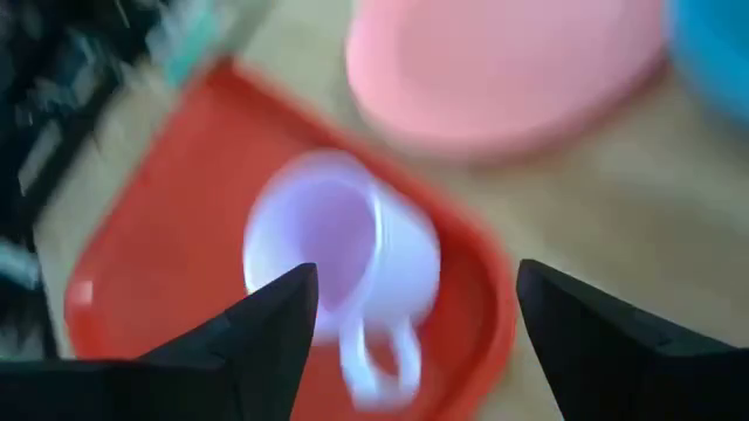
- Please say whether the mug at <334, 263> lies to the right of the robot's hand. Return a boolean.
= false
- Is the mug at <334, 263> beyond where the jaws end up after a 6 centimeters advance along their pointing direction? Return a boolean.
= true
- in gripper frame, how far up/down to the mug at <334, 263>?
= down 5.9 centimeters
